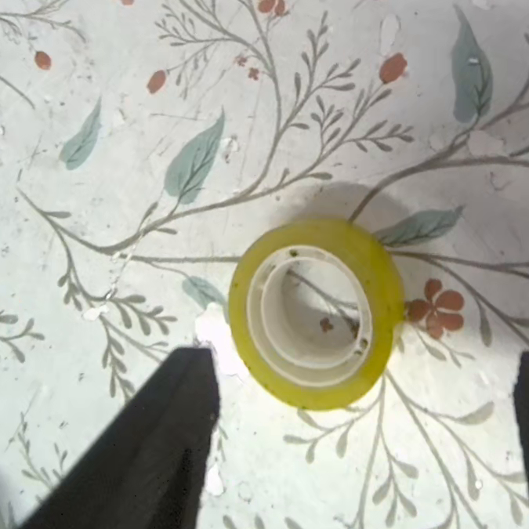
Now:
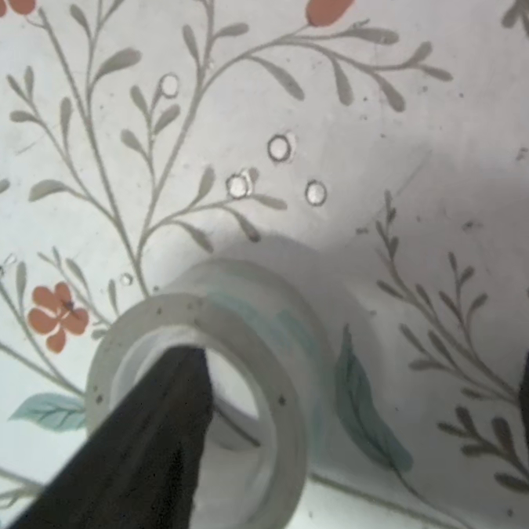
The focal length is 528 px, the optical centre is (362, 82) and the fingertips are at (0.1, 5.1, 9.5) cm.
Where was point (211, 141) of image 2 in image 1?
out of view
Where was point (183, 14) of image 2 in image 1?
out of view
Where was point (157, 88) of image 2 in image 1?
out of view
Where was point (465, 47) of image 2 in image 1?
[48, 318]
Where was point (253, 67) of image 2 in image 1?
out of view
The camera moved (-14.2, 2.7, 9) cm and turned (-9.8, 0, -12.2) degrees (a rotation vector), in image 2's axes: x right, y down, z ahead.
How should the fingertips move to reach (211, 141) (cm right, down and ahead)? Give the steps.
In image 1: out of view, so can't triangulate
Depth: about 11.9 cm
Right of the camera = (x - centre x) * depth / focal length = (211 - 362) * 11.9 / 528 = -3.4 cm
Down from the camera = (y - centre y) * depth / focal length = (141 - 82) * 11.9 / 528 = 1.3 cm
From the fingertips = (right, down, depth) - fingertips = (-3.4, 1.3, 11.9) - (0.1, 5.1, 9.5) = (-3.5, -3.8, 2.4) cm
Would the fingertips close on that exact spot? no
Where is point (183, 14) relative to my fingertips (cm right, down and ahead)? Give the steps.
In image 1: out of view, so can't triangulate
Depth: about 12.1 cm
Right of the camera = (x - centre x) * depth / focal length = (183 - 362) * 12.1 / 528 = -4.1 cm
Down from the camera = (y - centre y) * depth / focal length = (14 - 82) * 12.1 / 528 = -1.6 cm
From the fingertips = (right, down, depth) - fingertips = (-4.1, -1.6, 12.1) - (0.1, 5.1, 9.5) = (-4.2, -6.7, 2.6) cm
Would the fingertips close on that exact spot? no
